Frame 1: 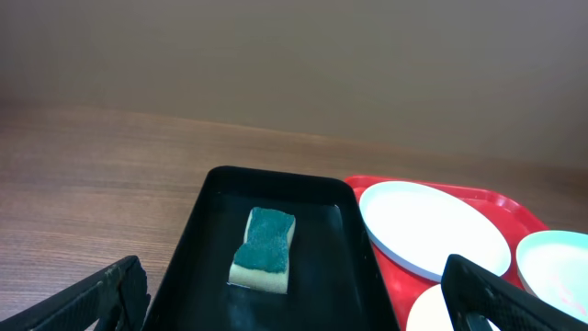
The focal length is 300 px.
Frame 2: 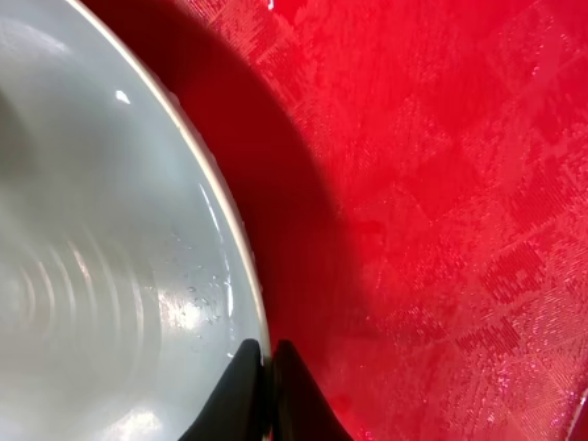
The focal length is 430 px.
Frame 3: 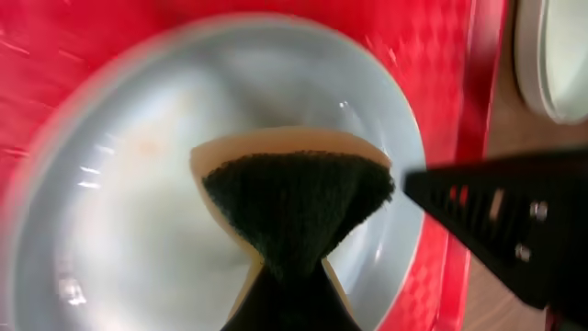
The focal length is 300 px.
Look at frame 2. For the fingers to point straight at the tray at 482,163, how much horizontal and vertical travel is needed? right 43 mm and up 43 mm
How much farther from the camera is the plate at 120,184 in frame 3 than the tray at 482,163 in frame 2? 22 mm
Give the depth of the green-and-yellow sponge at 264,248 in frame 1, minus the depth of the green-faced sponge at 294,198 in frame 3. 212 mm
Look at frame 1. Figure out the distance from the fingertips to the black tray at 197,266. 228 mm
